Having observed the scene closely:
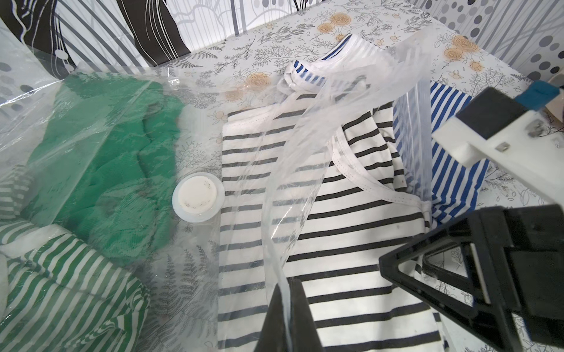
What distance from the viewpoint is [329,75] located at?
29.8 cm

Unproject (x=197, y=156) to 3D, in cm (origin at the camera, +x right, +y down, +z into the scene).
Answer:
(-10.8, -2.2, 24.6)

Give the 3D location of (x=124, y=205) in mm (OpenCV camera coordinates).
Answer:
(-176, 31, 217)

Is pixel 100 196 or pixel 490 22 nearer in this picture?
pixel 100 196

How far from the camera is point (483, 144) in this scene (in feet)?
0.39

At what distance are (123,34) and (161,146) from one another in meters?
0.21

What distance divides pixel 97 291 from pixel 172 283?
0.06m

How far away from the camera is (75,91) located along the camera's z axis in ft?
0.97

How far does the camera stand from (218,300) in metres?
0.18

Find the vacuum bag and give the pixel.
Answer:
(290, 170)

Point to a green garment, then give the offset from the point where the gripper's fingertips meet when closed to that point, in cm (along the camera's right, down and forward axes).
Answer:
[106, 158], offset (-21.3, -7.0, 14.1)

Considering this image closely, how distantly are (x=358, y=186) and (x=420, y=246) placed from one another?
7.8 cm

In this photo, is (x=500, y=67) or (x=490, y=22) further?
(x=490, y=22)

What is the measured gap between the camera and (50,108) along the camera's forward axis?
0.928ft

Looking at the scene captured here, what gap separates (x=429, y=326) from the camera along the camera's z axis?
160mm

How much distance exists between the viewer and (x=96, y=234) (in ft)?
0.67

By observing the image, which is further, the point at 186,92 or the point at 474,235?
the point at 186,92

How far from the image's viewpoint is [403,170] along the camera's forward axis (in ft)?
0.71

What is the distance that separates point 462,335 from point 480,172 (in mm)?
160
